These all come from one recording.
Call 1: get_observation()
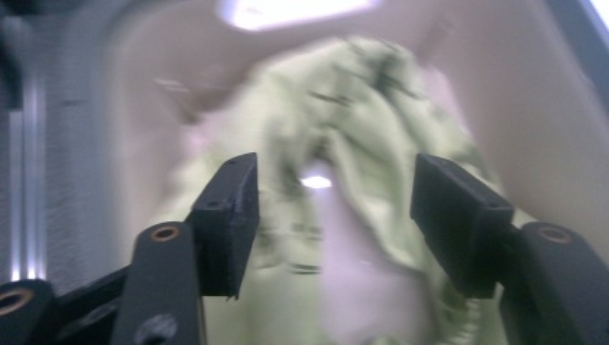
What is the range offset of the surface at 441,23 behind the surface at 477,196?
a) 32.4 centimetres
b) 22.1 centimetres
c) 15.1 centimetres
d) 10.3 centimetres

d

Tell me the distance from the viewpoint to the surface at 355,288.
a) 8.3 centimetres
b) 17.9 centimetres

b

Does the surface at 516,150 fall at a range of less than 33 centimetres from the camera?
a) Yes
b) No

a

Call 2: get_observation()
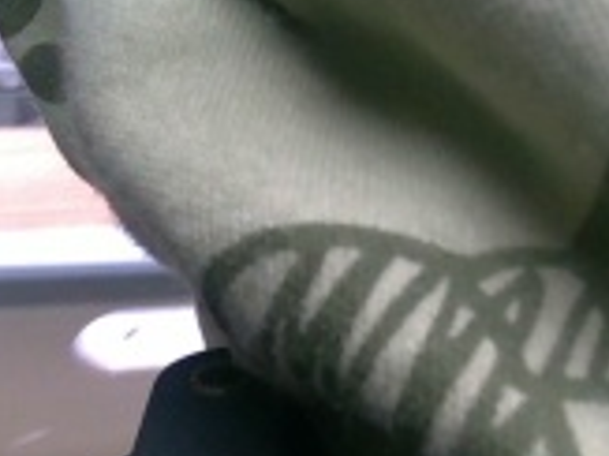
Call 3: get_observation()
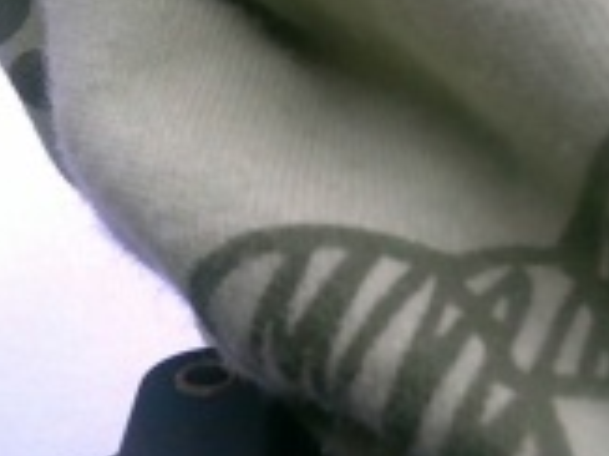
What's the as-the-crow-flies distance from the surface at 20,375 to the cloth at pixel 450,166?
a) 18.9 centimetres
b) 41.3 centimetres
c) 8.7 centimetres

a

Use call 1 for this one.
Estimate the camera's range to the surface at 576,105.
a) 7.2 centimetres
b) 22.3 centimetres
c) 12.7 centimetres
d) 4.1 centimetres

c

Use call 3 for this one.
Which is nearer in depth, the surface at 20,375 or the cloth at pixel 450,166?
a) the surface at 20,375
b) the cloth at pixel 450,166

b

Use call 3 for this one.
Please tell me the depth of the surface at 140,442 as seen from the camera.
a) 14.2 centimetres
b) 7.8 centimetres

b

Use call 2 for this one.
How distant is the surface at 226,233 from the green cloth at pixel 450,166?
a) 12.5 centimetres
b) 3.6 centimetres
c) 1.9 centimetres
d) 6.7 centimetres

c

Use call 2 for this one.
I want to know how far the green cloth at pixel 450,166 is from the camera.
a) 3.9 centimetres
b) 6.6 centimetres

b

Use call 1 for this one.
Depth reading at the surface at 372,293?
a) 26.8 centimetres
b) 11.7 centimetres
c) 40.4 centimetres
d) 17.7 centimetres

d

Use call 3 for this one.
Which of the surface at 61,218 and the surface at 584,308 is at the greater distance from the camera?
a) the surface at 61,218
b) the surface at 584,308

a

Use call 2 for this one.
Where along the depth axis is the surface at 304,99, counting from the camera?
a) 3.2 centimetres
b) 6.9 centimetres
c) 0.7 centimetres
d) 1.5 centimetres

b

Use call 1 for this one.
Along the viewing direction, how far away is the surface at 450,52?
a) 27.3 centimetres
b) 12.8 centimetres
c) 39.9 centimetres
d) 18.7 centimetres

d

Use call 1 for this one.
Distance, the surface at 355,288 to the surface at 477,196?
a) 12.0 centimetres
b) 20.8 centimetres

a

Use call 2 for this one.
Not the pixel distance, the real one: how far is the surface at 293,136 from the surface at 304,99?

0.3 centimetres

